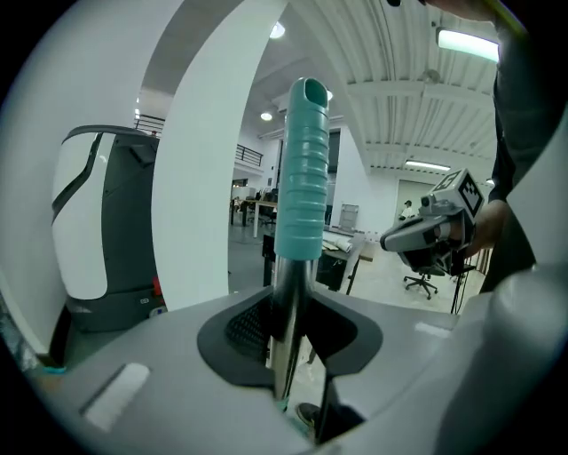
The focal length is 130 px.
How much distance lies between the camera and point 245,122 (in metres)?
5.735

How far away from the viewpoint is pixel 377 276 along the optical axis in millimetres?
2064

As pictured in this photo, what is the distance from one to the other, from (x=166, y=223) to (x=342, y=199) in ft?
18.051

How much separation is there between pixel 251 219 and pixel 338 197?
3466 mm

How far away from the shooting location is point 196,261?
0.324m

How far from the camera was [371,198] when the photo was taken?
4.429 meters

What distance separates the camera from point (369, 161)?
3.651 meters

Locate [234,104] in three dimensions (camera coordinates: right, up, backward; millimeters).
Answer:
(-154, 357, -308)

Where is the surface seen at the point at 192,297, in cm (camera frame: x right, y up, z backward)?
(-27.9, -21.9, -32.0)

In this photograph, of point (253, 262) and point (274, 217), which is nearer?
point (253, 262)

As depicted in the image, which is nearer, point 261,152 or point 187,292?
point 187,292

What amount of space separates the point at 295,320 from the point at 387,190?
18.234 feet

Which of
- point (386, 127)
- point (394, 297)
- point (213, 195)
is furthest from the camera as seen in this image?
point (386, 127)

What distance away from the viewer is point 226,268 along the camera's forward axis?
16.27 inches

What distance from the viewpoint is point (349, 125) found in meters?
1.944

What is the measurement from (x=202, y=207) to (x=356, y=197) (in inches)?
211.30

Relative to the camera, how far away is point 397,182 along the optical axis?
381.9 cm

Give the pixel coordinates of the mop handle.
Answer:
(302, 169)
